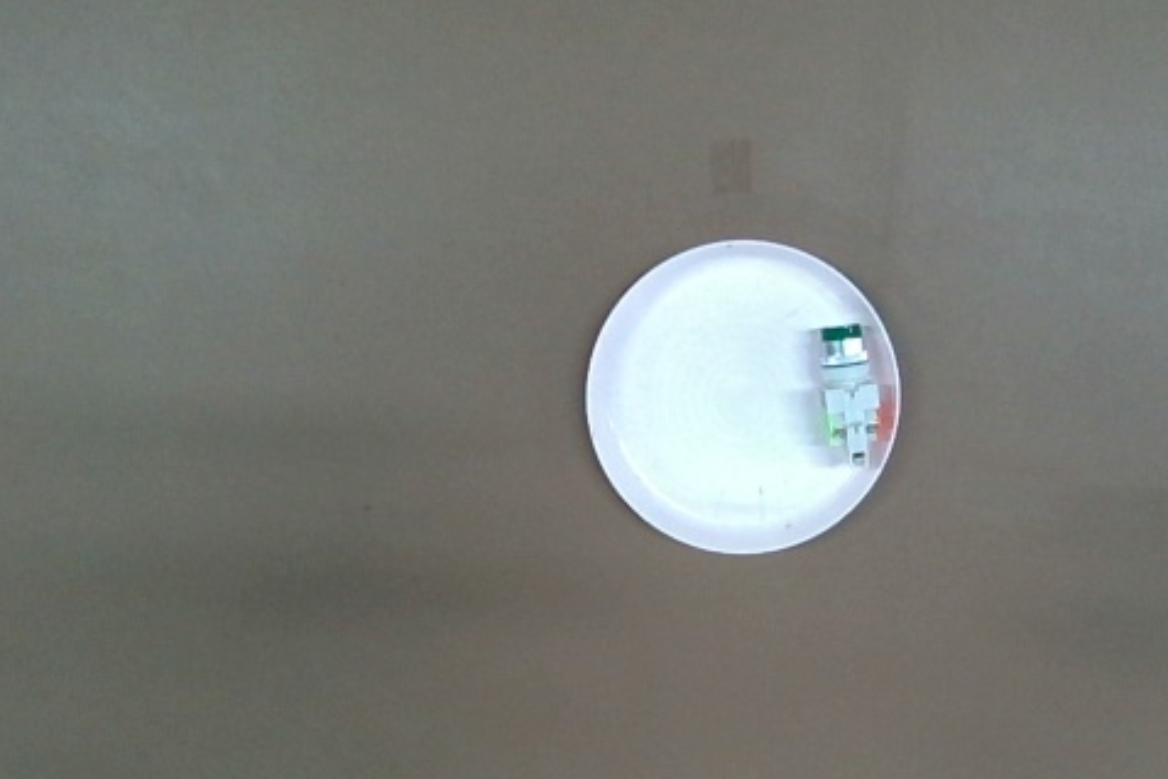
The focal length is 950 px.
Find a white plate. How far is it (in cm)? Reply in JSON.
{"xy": [703, 378], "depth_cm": 57.0}
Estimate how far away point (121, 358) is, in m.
0.564
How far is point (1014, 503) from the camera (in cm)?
59.2
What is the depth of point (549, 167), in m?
0.547
